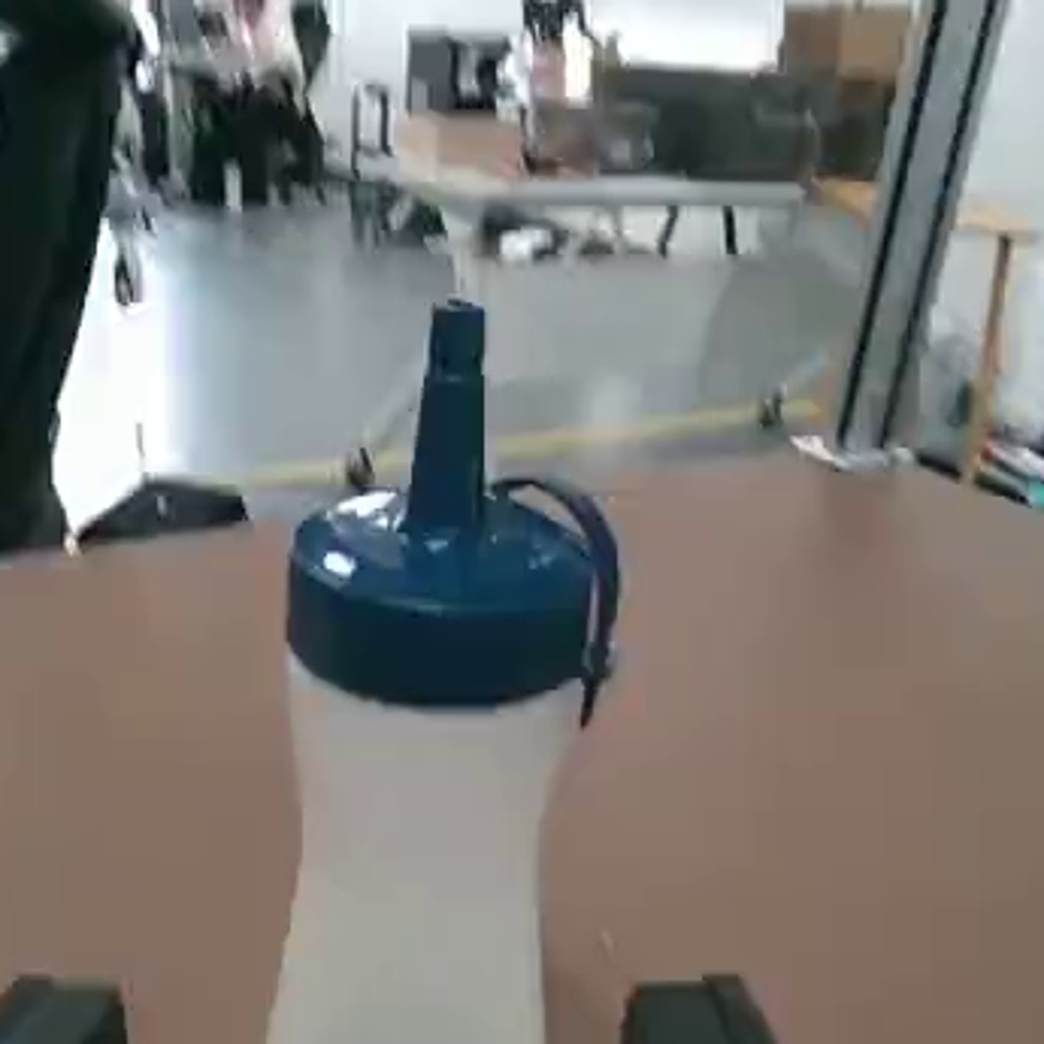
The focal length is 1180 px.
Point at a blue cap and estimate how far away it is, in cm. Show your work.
Pixel: (437, 594)
Endpoints: (446, 706), (473, 307)
Apparent size = √((473 - 446)² + (706 - 307)²) = 400 px
Actual size ≈ 6.5 cm
Depth = focal length × actual size / apparent size = 1180 × 6.5 / 400 = 19.2 cm
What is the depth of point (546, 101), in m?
2.305
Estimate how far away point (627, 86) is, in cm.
243.7
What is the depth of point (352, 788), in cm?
20.3
